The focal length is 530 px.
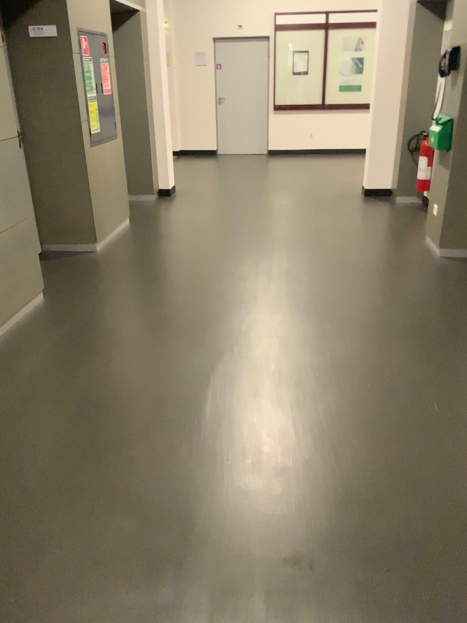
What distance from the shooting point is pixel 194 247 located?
4747mm

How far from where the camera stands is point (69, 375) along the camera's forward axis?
2.78m

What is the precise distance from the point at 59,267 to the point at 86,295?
2.49 ft

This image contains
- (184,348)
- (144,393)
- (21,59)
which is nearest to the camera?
(144,393)

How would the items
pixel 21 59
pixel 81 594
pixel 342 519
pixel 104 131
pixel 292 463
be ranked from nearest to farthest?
pixel 81 594 → pixel 342 519 → pixel 292 463 → pixel 21 59 → pixel 104 131

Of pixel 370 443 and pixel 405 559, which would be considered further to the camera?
pixel 370 443

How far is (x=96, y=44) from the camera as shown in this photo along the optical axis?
453cm

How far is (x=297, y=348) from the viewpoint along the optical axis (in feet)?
9.87

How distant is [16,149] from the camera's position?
330 centimetres

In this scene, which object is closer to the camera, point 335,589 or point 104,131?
point 335,589

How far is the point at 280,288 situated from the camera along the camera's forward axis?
3837 millimetres

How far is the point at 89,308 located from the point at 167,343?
0.79 metres

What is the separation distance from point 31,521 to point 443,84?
4348 millimetres

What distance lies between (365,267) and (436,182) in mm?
1068

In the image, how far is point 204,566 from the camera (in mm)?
1686

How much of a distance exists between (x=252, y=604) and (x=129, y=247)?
367cm

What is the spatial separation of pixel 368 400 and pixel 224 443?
0.75 metres

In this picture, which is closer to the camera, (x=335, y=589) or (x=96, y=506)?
(x=335, y=589)

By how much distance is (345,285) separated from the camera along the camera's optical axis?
386cm

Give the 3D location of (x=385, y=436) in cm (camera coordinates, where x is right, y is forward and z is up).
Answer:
(65, 229, -53)

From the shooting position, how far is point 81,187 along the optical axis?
4479mm

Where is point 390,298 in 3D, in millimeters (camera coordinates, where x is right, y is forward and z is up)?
(1075, 3638, 93)

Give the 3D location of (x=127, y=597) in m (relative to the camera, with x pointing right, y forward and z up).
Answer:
(-0.32, 1.59, -0.85)
